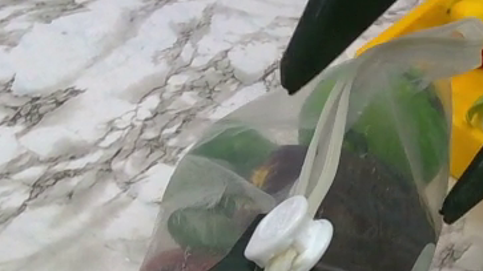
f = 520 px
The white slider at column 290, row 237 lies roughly 42 millimeters from the fingertips.
